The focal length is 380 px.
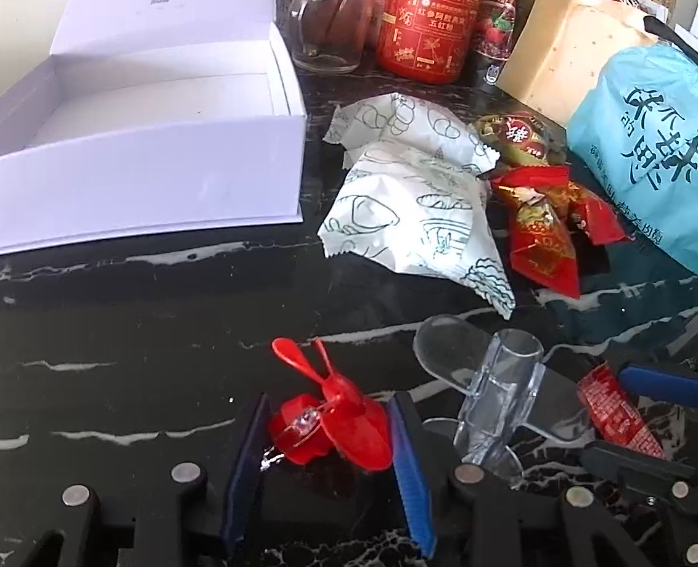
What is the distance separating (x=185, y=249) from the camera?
167 millimetres

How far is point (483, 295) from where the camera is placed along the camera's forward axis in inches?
5.40

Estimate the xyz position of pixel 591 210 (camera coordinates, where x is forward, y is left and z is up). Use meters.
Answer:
(0.211, -0.161, 0.050)

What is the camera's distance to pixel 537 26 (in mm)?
321

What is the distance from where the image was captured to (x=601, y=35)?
29.0 cm

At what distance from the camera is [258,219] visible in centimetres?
18.1

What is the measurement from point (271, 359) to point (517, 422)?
0.317 feet

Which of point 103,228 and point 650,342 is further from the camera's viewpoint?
point 650,342

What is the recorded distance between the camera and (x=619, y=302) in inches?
7.66

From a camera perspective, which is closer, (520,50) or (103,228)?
(103,228)

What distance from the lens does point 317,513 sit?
105mm

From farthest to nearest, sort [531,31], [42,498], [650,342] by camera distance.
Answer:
[531,31] → [650,342] → [42,498]

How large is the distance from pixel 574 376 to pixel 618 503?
0.07m

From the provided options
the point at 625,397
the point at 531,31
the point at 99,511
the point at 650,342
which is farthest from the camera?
the point at 531,31

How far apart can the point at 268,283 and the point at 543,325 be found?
13.4cm

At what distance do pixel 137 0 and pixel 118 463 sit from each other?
1.253 ft

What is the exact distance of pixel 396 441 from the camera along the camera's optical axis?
0.321 ft

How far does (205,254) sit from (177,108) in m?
0.17

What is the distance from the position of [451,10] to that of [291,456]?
40.1 centimetres

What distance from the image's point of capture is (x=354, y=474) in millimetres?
115

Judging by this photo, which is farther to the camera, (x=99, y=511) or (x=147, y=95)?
(x=147, y=95)

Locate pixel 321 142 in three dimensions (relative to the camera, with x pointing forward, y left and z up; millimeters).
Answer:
(245, 18, 96)

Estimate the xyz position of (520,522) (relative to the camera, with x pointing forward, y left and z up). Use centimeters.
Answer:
(6.2, -3.7, -5.0)
